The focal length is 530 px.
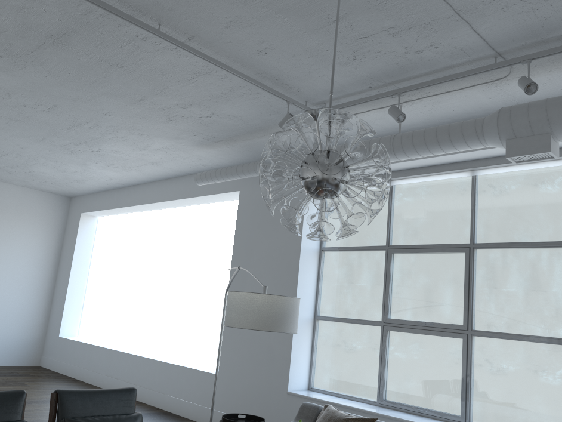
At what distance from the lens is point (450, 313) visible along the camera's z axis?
57.7 feet

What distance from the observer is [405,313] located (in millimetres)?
16802

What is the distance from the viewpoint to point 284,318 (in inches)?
117

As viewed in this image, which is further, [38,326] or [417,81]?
[38,326]

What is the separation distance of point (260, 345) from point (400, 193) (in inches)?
495

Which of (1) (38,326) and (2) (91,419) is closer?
(2) (91,419)

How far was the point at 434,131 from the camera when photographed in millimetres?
4150

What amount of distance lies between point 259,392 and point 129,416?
2.21 metres

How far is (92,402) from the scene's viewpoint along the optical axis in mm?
3856

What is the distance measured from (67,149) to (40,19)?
353 cm

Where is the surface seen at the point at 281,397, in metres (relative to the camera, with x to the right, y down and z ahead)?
(0.01, 1.97, 5.61)

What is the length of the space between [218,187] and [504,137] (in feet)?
13.8

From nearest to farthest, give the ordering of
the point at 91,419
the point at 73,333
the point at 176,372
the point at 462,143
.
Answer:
1. the point at 91,419
2. the point at 462,143
3. the point at 176,372
4. the point at 73,333

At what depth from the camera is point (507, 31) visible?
3296 mm

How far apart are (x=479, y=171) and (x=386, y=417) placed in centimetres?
238

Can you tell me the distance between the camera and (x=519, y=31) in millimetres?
3276

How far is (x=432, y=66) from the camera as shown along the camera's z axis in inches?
150

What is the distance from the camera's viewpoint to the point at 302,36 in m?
3.59

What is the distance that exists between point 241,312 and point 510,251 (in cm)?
1786

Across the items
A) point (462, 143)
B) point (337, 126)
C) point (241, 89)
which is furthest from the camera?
point (241, 89)

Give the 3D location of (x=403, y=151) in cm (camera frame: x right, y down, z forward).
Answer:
(101, -49, 435)

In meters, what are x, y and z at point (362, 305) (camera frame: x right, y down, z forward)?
(2.49, 2.88, 16.20)
